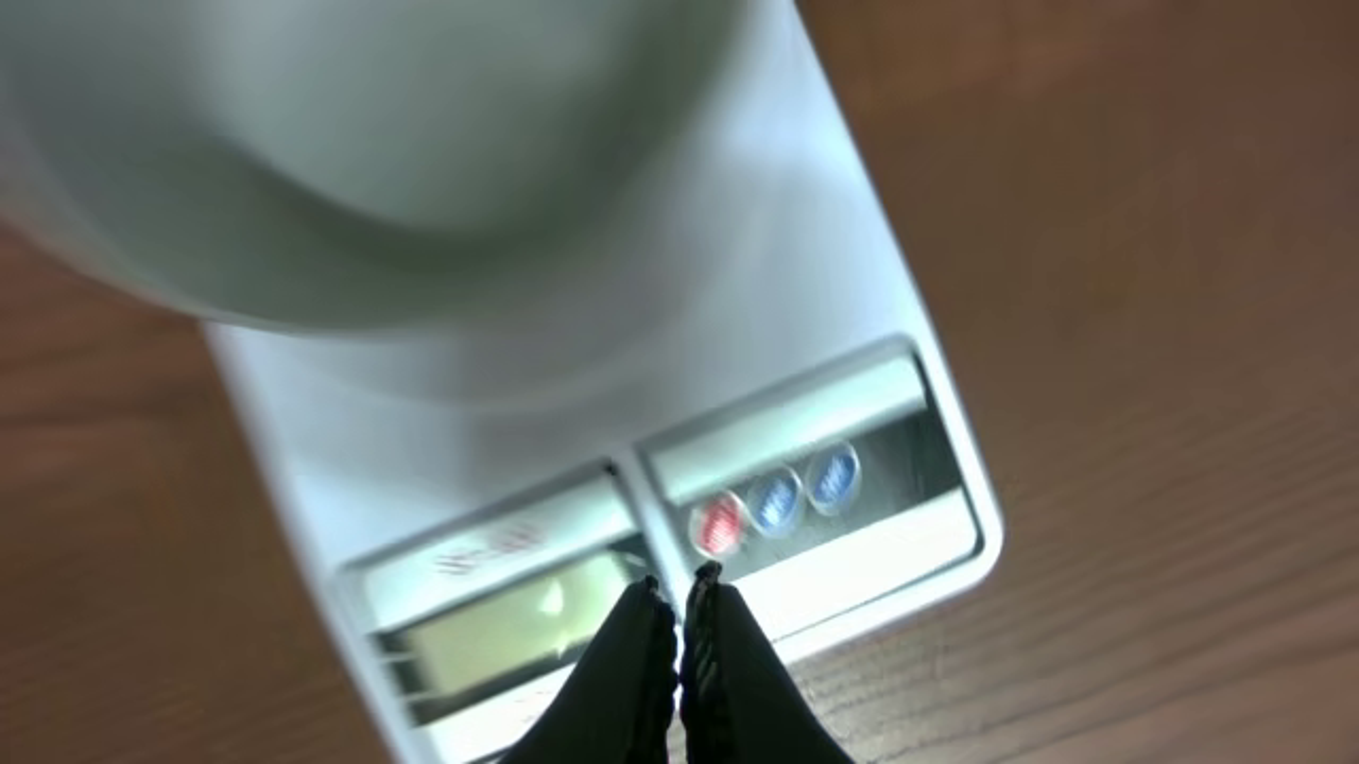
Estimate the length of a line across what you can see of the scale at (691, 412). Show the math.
Real size ≈ 15.4 cm
Edge pixels: (292, 542), (908, 276)
Size in pixels = √((908 − 292)² + (542 − 276)²) = 671 px
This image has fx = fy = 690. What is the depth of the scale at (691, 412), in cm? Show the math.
Distance = focal length × real size / size in pixels = 690 × 15.4 / 671 = 15.8 cm
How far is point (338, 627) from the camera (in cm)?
15.7
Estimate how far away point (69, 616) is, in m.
0.176
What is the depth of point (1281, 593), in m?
0.181
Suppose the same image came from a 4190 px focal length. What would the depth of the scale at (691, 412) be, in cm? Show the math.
Distance = focal length × real size / size in pixels = 4190 × 15.4 / 671 = 96.2 cm
